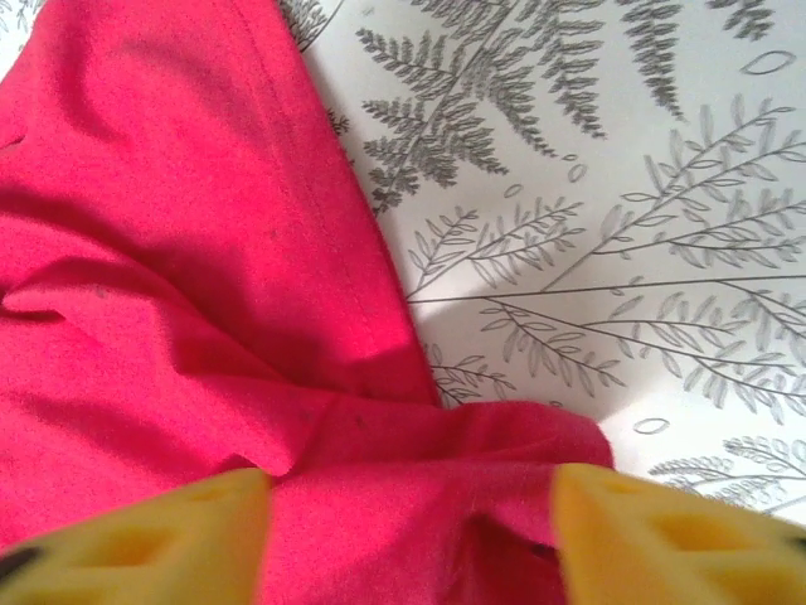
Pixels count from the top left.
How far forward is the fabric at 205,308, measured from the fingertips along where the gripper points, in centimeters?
8 centimeters
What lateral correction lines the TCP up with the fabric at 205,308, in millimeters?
69 millimeters to the left
